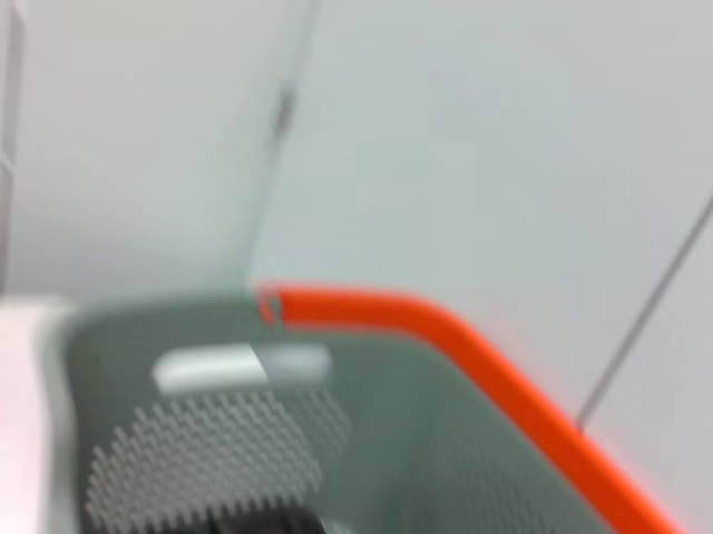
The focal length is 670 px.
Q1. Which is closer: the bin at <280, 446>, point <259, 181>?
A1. the bin at <280, 446>

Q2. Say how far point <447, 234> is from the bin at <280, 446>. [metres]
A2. 0.177m

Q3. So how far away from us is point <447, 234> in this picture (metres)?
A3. 0.451m

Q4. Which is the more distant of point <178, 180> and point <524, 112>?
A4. point <178, 180>

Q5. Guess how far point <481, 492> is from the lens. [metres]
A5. 0.415m

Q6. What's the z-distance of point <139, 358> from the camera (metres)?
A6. 0.341m

